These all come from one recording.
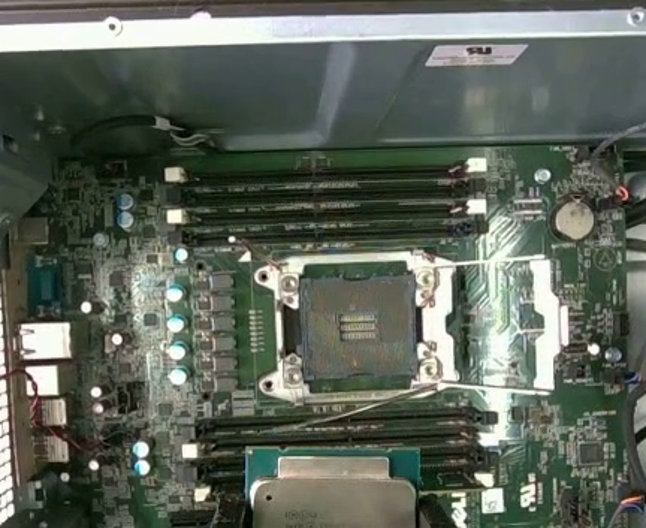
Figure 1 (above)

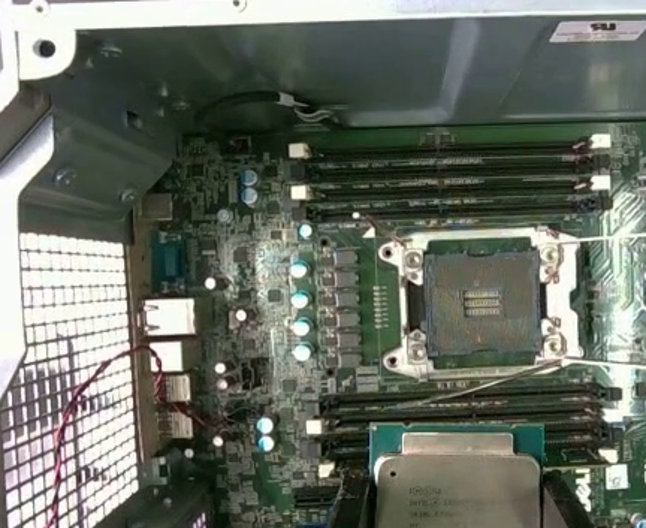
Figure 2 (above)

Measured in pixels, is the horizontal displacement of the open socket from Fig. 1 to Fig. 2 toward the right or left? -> Right.
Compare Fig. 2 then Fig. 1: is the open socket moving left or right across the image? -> Left.
